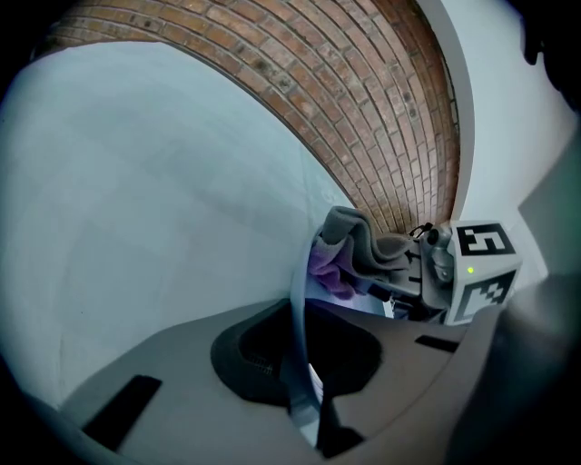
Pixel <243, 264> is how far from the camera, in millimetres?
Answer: Roughly 106 mm.
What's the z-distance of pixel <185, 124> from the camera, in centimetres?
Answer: Depth: 10.4 cm.
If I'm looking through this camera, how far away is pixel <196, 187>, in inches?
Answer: Looks like 3.8 in.
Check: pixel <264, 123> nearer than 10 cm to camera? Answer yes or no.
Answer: no
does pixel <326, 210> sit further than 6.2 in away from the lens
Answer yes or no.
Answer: yes
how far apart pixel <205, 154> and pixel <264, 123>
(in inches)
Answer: 8.5 in
